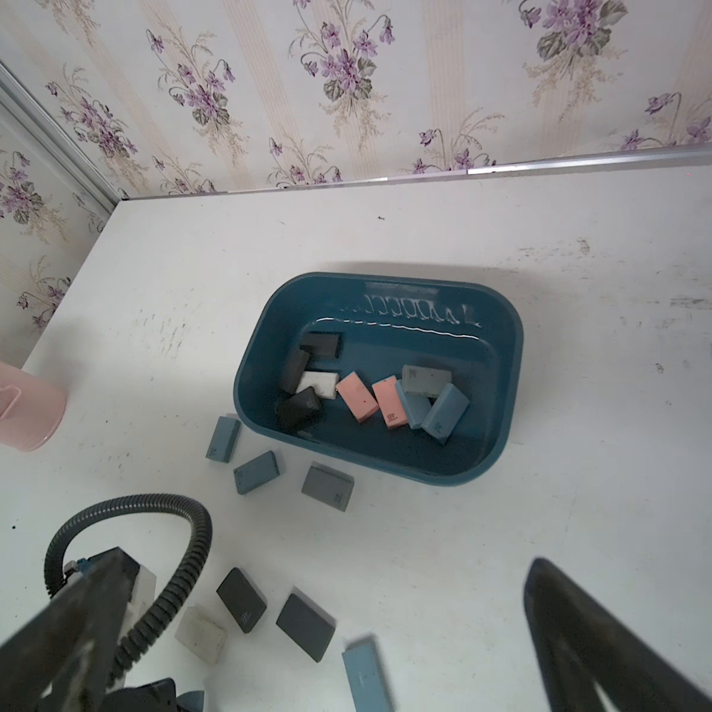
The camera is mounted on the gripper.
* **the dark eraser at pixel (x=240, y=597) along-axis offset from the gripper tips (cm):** 16.4
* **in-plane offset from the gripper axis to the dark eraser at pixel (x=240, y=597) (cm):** left: 7.0; down: 25.1
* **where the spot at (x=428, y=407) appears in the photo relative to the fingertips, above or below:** above
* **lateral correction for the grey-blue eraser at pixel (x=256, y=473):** left
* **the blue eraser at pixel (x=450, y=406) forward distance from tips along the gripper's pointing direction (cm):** 23.3
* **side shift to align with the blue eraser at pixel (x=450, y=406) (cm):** right: 11.4
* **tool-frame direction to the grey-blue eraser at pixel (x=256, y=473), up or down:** down
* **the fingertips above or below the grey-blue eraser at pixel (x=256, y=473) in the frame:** below
